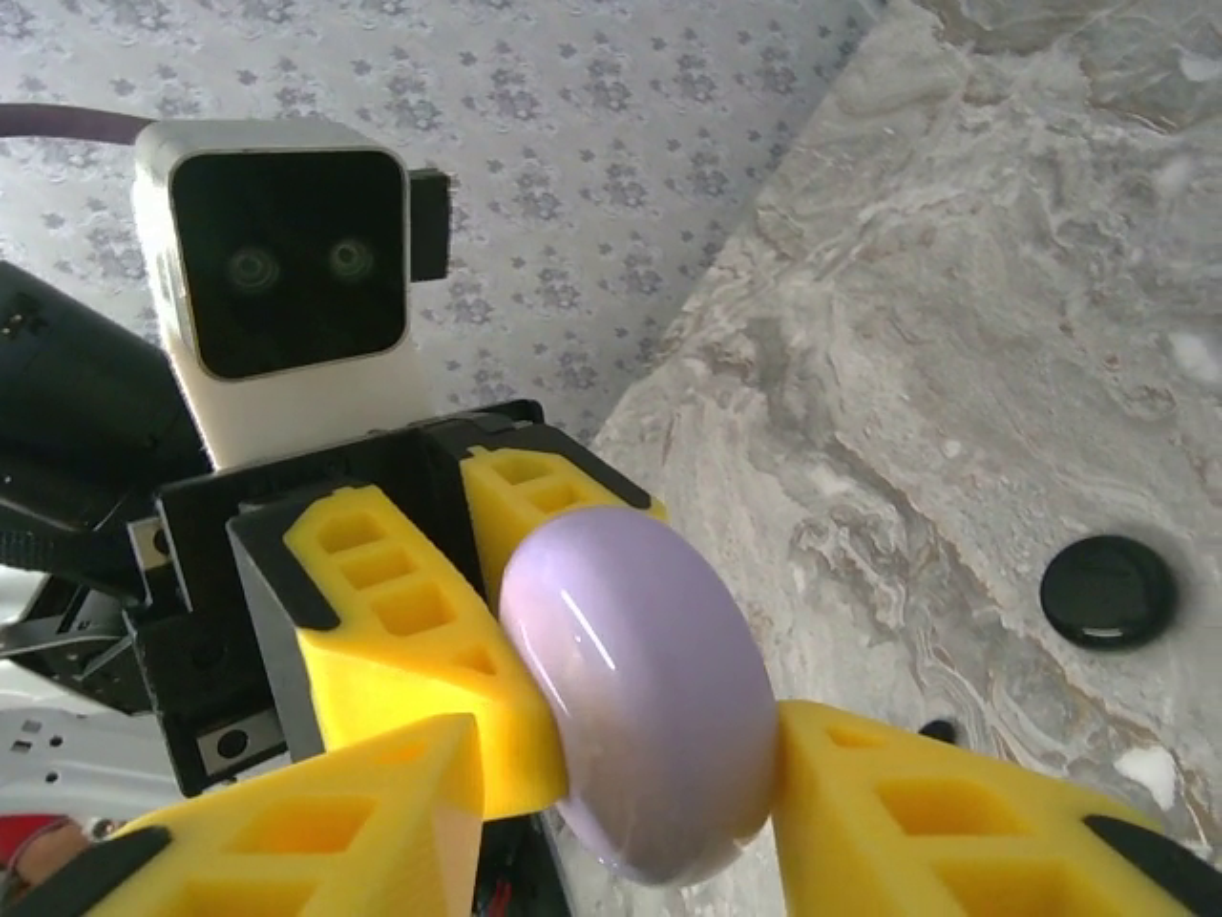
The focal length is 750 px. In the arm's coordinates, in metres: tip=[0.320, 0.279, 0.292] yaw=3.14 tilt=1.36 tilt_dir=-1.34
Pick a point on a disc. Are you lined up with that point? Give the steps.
Disc: at (640, 688)
Going straight down, the gripper lands at: (622, 741)
Error right in the image ≈ 0.014 m
Error up in the image ≈ -0.002 m
Image right, in the arm's axes = (cos(yaw), sin(yaw)) = (cos(3.14), sin(3.14)) = (-1.000, 0.002)
Image up, in the arm's axes = (-sin(yaw), cos(yaw)) = (-0.002, -1.000)
Move = error right × image right + error up × image up = 0.014 × (-1.000, 0.002) + (-0.002) × (-0.002, -1.000) = (-0.014, 0.002) m
Target = tip + move = (0.320, 0.279) + (-0.014, 0.002) = (0.306, 0.281) m
Distance to move = √((-0.014)² + 0.002²) = 0.014 m
Lined up (within 0.02 m)? 0.014 < 0.02, so yes
